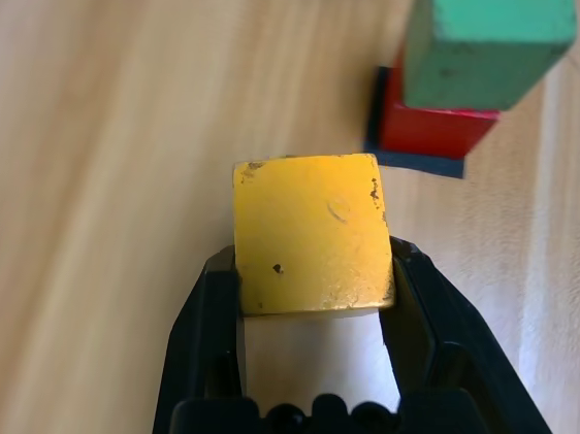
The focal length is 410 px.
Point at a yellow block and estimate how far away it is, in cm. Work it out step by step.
Position in the image: (315, 237)
Endpoints: (305, 157), (317, 311)
Span in the image = sqrt((317 - 305)^2 + (311 - 157)^2) = 154 px
True span ≈ 4.4 cm
Distance = focal length * true span / span in the image = 410 * 4.4 / 154 = 11.7 cm
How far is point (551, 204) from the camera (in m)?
0.19
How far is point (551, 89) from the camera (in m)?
0.20
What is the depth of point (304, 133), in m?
0.21
